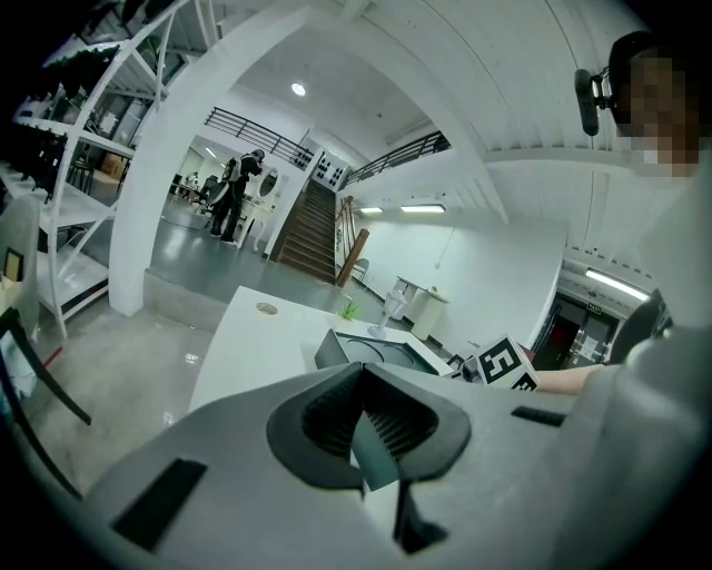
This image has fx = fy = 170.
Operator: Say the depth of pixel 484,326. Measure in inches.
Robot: ~81.6 in.
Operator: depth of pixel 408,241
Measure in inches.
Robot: ~148.7 in.
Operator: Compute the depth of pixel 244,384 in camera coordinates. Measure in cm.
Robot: ~19.3 cm.
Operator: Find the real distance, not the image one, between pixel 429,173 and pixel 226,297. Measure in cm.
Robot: ~305.6 cm.
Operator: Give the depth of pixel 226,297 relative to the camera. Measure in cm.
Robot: ~116.8 cm.
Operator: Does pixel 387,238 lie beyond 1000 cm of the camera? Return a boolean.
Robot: False
